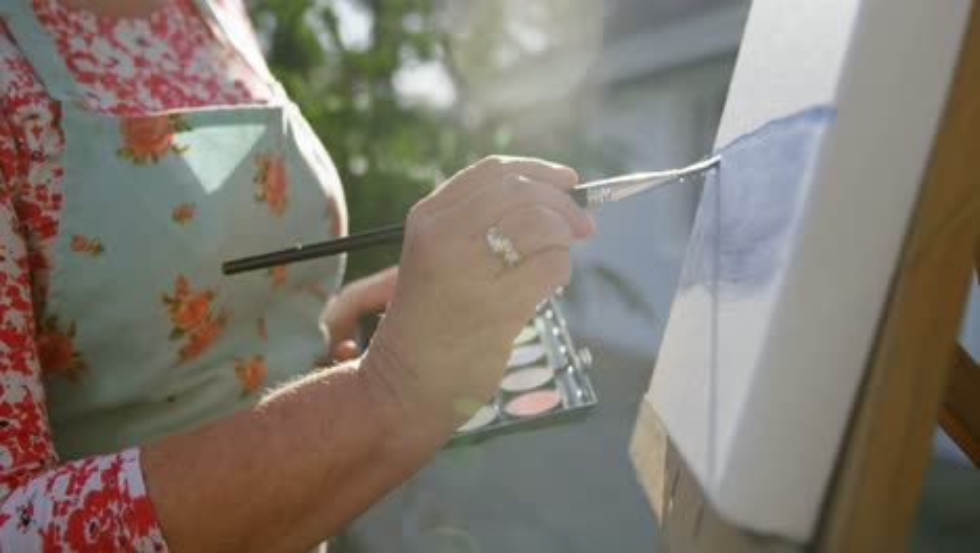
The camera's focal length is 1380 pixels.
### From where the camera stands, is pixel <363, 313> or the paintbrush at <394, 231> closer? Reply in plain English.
Weighing pixel <363, 313> against the paintbrush at <394, 231> for camera distance, the nearer is the paintbrush at <394, 231>.

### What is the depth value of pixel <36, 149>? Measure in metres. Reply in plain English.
Pixel <36, 149> is at a depth of 0.378 m.

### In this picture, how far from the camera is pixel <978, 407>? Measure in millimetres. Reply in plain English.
The camera sees pixel <978, 407> at a depth of 342 mm.

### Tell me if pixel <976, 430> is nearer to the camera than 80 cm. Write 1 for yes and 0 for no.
1

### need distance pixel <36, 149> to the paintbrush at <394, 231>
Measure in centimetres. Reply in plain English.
The Euclidean distance from pixel <36, 149> to the paintbrush at <394, 231> measures 10.0 cm.

